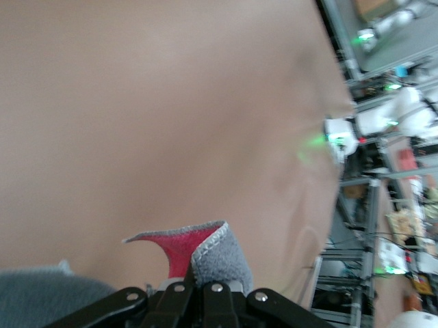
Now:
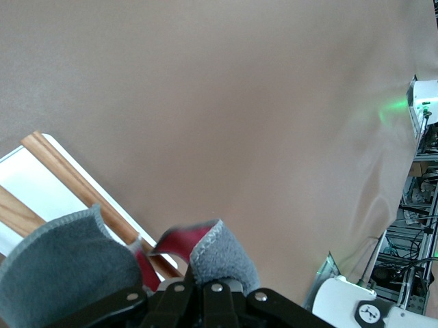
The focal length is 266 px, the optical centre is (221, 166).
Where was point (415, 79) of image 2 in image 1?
[327, 118]
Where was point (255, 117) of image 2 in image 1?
[165, 174]
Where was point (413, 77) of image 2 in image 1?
[325, 117]
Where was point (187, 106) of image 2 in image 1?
[90, 174]
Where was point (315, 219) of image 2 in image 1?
hidden
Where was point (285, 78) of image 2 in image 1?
[195, 134]
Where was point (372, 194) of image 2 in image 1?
[299, 226]
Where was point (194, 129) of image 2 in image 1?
[98, 195]
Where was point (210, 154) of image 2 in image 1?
[117, 216]
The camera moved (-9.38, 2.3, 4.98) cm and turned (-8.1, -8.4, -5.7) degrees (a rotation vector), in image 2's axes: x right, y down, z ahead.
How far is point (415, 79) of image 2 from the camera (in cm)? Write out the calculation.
In image 1: (327, 118)
Lens distortion: small
With the camera's turn undone = (327, 118) rotated by (8.1, 8.4, 5.7) degrees = (387, 87)
Disparity in x = 387 − 415 = -28 px
Pixels from centre = 387 − 221 = 166 px
Depth = (focal length × move right − pixels from centre × move ahead) / disparity = (266 × (-9.38) − 166 × 4.98) / (-28) = (-2495.08 − 826.68) / (-28) = -3321.76 / (-28) = 118.6 cm
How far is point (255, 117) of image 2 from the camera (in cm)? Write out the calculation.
In image 1: (165, 174)
Lens distortion: small
With the camera's turn undone = (165, 174) rotated by (8.1, 8.4, 5.7) degrees = (206, 133)
Disparity in x = 206 − 255 = -49 px
Pixels from centre = 206 − 221 = -15 px
Depth = (focal length × move right − pixels from centre × move ahead) / disparity = (266 × (-9.38) − (-15) × 4.98) / (-49) = (-2495.08 − (-74.7)) / (-49) = -2420.38 / (-49) = 49.4 cm
